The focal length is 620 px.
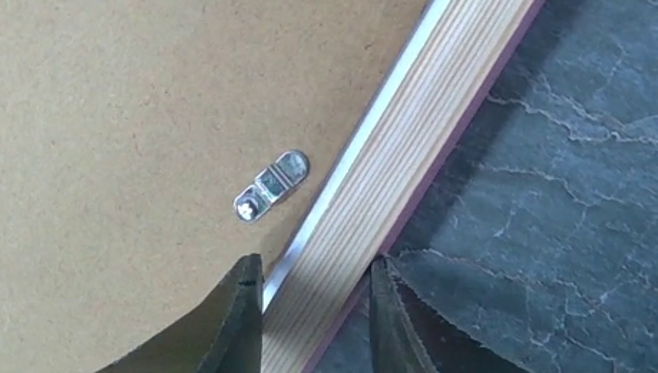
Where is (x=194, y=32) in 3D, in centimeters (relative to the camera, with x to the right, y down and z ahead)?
(-3.4, -3.9, 15.6)

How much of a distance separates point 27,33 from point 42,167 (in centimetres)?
3.6

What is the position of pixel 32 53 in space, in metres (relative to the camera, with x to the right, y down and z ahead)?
(-0.079, -0.035, 0.164)

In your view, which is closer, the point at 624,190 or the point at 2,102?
the point at 624,190

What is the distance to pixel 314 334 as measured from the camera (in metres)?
0.148

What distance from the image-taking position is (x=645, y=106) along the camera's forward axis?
0.461 ft

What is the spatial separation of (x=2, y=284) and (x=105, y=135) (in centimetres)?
5.3

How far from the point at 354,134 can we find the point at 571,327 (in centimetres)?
6.9

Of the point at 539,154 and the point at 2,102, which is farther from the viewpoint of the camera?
the point at 2,102

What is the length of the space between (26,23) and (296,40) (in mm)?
74

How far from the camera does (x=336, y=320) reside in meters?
0.147

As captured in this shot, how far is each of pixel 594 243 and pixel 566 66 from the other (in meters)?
0.042

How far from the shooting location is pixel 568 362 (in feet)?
0.478

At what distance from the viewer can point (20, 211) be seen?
0.555 ft

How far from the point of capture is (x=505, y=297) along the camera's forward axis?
0.491 feet

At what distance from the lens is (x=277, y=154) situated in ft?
0.513

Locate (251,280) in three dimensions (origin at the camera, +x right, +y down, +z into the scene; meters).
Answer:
(-0.016, 0.019, 0.125)

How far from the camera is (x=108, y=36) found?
0.160 m

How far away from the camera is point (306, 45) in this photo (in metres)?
0.151
